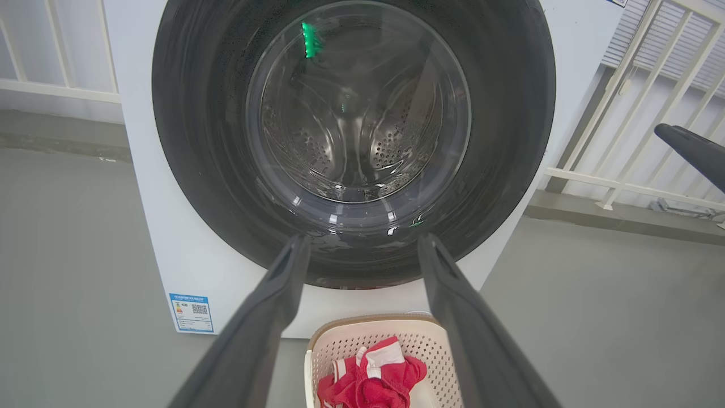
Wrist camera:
[request] Quick one: depth of the grey floor near (67,255)?
[reply] 664 mm
[request] Estimate how far from the lens the washing machine door near (192,142) is.
[reply] 373 mm
[request] distance camera the surface at (617,369)
[reply] 781 mm
[request] State how much farther from the camera the basket near (374,322) is than the red-and-white clothes near (369,382).
[reply] 87 mm
[request] The surface at (606,82) is how far from the camera?
[reply] 1208 mm
[request] From where this photo was taken, how far away is the surface at (72,214)?
[reply] 780 mm
[request] Give me the depth of the surface at (103,227).
[reply] 774 mm
[request] Is the surface at (664,113) further back in the scene than the surface at (474,56)?
[reply] Yep
